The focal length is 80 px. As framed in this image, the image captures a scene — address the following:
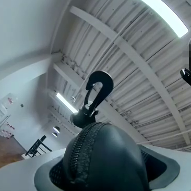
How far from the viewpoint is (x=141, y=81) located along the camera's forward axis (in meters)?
1.56

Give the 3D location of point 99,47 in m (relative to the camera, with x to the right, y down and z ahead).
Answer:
(0.069, -1.098, 1.700)

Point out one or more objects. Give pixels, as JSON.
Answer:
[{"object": "carabiner clip", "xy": [96, 91]}, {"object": "case", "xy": [103, 178]}]

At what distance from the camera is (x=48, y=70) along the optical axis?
7.477 feet

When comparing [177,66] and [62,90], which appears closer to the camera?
[177,66]

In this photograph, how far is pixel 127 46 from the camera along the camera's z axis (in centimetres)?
115.3

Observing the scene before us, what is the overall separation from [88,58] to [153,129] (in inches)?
114.84

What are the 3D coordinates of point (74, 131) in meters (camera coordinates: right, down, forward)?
(-1.368, 2.170, 4.587)

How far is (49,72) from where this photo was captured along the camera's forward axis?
8.685ft

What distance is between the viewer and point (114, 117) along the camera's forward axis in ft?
7.32

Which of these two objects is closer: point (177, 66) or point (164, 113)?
point (177, 66)

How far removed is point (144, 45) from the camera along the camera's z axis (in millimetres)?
1201

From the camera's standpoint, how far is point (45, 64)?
6.577ft

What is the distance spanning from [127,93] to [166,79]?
3.231ft

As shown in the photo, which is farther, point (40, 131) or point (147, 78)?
point (40, 131)

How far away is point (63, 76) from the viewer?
2285 mm

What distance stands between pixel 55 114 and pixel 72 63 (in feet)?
11.67

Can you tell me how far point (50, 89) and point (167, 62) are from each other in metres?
4.14
